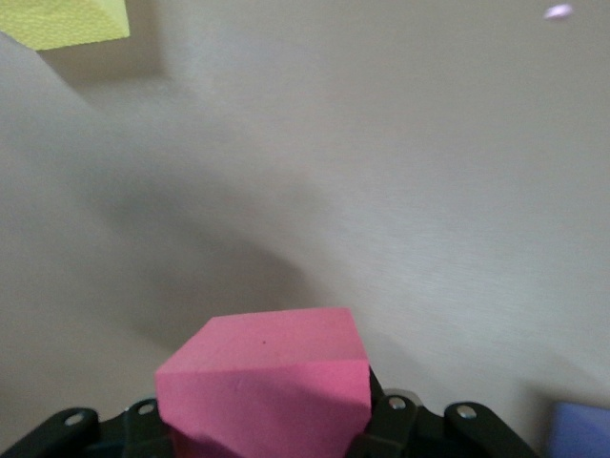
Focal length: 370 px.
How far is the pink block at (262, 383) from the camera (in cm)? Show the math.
Actual span ≈ 6.0 cm
Edges: (156, 383), (369, 383)
Span in the image = 369 − 156 = 213 px
Depth = focal length × actual span / span in the image = 370 × 6.0 / 213 = 10.4 cm
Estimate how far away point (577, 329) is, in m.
0.220
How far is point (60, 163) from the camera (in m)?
0.220
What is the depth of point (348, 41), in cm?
21.6
